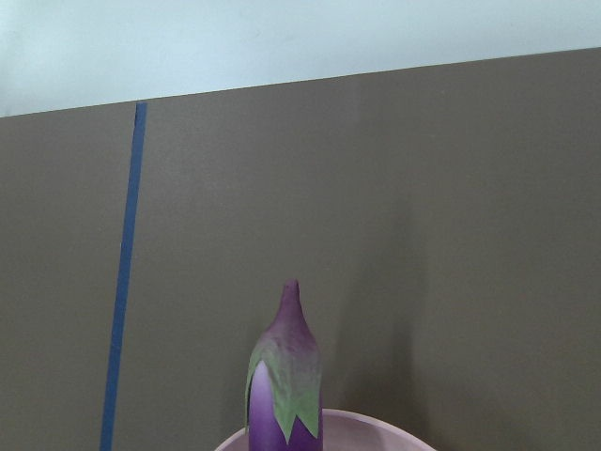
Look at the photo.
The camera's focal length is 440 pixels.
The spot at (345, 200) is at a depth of 28.1 cm.
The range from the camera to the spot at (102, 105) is 35.9 cm.
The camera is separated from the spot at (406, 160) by 27.1 cm.
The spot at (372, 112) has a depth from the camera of 28.3 cm.
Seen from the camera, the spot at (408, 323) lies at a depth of 25.7 cm.
